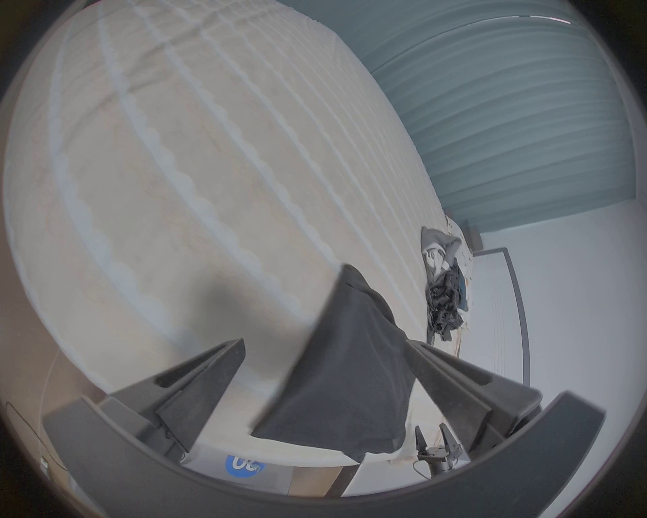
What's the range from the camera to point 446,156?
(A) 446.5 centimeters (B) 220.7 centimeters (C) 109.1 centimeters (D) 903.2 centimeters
C

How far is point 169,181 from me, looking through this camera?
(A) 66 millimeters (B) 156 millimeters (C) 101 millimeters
C

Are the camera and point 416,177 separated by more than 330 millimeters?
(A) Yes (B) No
A

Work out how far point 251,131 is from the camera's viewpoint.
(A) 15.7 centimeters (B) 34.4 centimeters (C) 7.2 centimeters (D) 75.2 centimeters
A

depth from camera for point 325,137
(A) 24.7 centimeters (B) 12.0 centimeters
A

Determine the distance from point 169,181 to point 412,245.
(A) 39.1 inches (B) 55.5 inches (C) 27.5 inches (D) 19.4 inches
D

